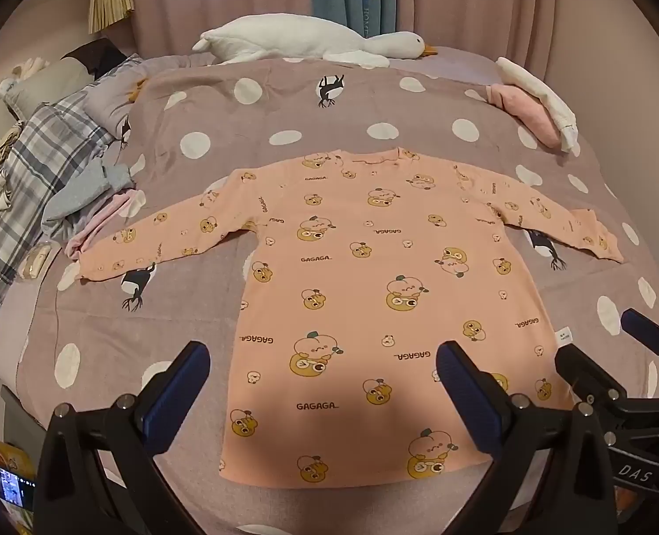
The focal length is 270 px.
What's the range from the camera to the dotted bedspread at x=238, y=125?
It's roughly 20.3 in from the lens.

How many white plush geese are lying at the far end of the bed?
Just one

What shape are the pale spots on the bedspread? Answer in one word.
Round

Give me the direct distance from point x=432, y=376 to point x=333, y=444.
About 4.3 in.

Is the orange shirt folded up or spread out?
The orange shirt is spread out flat on the bed.

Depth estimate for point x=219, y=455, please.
Approximately 7.3 in.

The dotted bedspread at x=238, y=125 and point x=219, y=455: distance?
Close to 23.5 in.

